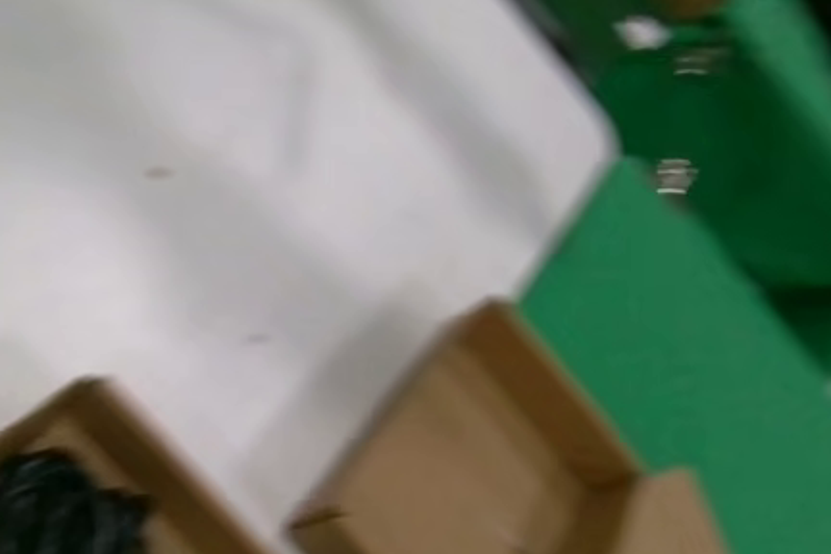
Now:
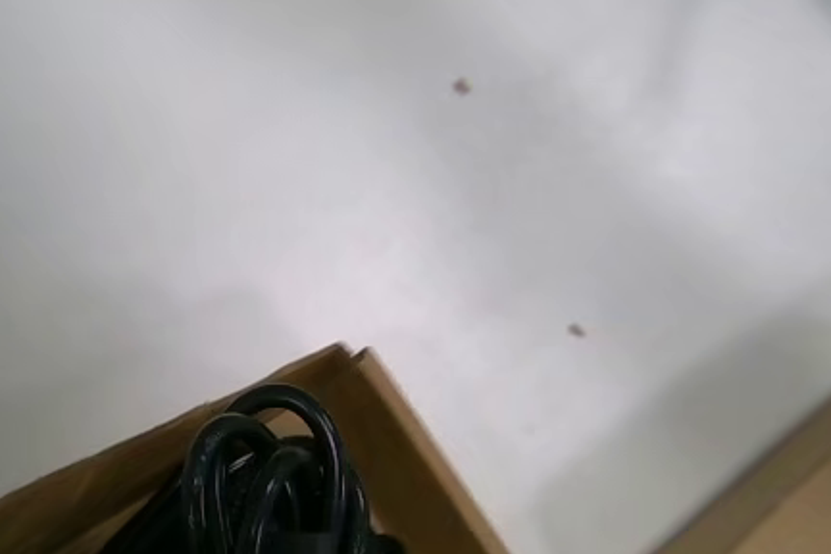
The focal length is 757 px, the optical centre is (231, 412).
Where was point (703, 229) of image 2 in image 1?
[330, 256]
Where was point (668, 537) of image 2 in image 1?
[329, 468]
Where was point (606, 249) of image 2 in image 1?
[268, 277]
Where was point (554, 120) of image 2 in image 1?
[222, 188]
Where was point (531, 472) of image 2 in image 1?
[236, 439]
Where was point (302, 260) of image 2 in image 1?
[56, 313]
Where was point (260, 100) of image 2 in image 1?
[5, 194]
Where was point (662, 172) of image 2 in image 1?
[300, 218]
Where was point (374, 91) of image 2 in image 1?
[90, 179]
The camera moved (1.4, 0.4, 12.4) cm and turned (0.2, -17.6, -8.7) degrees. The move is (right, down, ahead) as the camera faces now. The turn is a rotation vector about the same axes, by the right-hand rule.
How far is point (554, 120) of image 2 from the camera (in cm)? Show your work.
Same point in image 1: (222, 188)
Lens distortion: small
Without the rotation = (222, 188) rotated by (-0.2, 17.6, 8.7) degrees = (497, 199)
Parallax in y = 199 - 120 = 79 px
Pixels from centre = 199 - 412 = -213 px
Depth = (focal length * move down - pixels from centre * move ahead) / parallax = (757 * 0.4 - (-213) * 12.4) / 79 = (302.8 - (-2641.2)) / 79 = 2944 / 79 = 37.3 cm
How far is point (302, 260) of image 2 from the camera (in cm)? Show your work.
Same point in image 1: (56, 313)
Lens distortion: small
Without the rotation = (56, 313) rotated by (-0.2, 17.6, 8.7) degrees = (307, 310)
Parallax in y = 310 - 260 = 50 px
Pixels from centre = 310 - 412 = -102 px
Depth = (focal length * move down - pixels from centre * move ahead) / parallax = (757 * 0.4 - (-102) * 12.4) / 50 = (302.8 - (-1264.8)) / 50 = 1567.6 / 50 = 31.4 cm
